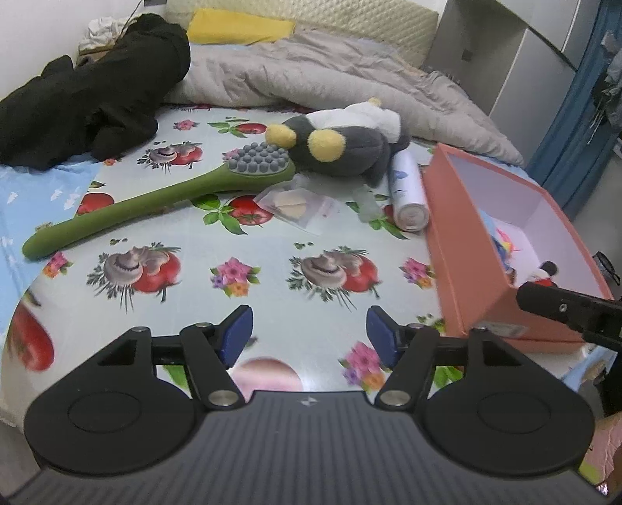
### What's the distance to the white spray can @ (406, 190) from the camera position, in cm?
46.7 cm.

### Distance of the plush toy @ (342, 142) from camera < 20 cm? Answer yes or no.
No.

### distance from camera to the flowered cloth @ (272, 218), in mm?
427 mm.

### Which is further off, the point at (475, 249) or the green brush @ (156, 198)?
The green brush @ (156, 198).

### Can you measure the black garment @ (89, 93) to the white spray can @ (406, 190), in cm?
62.6 cm.

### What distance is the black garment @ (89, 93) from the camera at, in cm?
38.2 cm.

